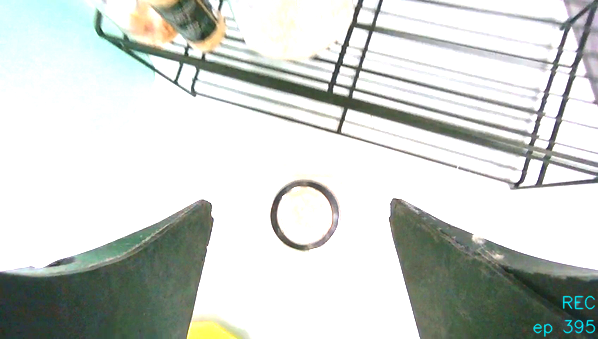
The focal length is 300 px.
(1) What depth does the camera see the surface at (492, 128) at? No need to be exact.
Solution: 355 millimetres
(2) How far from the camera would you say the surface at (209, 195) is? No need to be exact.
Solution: 413 millimetres
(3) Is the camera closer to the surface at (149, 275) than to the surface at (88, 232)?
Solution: yes
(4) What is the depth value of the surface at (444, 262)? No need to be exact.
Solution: 93 millimetres
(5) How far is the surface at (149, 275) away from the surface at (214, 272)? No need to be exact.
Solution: 337 millimetres
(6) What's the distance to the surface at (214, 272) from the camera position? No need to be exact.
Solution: 401 millimetres
